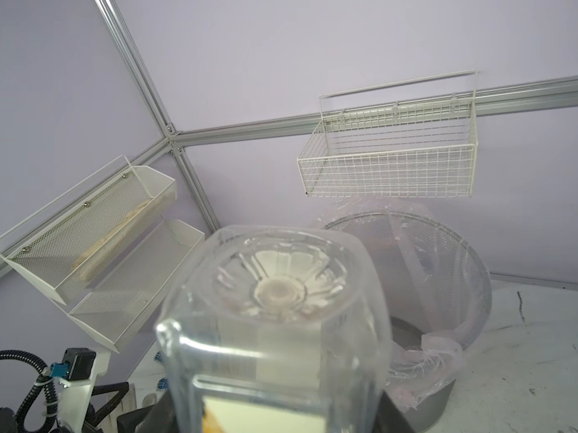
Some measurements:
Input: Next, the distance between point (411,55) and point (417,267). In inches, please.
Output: 13.4 in
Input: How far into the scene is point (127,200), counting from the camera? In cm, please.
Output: 68.7 cm
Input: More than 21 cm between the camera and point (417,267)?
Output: yes
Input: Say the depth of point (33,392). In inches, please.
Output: 11.9 in
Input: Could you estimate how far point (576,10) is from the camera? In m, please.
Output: 0.389 m
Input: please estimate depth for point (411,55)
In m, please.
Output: 0.481 m
